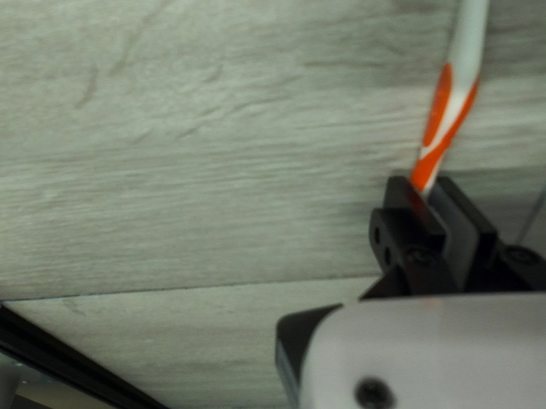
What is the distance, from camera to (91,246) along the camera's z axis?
206mm

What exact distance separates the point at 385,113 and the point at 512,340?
8.2 centimetres

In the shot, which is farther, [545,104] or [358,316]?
[545,104]

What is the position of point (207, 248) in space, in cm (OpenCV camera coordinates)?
(-3.3, 2.3, 20.7)

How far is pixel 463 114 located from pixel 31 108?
5.56 inches

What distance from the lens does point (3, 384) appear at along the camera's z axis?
0.309 m

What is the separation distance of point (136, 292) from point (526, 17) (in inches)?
8.99

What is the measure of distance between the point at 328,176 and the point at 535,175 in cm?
7.9

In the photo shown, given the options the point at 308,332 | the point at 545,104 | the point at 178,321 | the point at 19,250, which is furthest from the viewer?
the point at 178,321

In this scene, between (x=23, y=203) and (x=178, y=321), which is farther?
(x=178, y=321)

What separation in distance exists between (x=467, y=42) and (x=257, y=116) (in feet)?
0.215

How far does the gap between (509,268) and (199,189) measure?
113 mm

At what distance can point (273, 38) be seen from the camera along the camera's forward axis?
11.6 cm

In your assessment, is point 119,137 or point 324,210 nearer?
point 119,137

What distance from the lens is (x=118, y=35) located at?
11.5cm

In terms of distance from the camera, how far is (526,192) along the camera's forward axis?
0.555 feet

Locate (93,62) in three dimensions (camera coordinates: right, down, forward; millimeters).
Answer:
(-54, -43, 122)

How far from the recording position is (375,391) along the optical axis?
0.230ft

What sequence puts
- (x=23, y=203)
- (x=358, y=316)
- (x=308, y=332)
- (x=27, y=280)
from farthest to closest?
(x=27, y=280) > (x=23, y=203) > (x=308, y=332) > (x=358, y=316)

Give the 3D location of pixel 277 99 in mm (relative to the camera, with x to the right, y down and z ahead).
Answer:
(1, -34, 133)

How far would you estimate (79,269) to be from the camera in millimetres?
225

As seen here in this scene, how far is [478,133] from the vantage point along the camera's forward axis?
0.144 meters

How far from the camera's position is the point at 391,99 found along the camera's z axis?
0.436ft
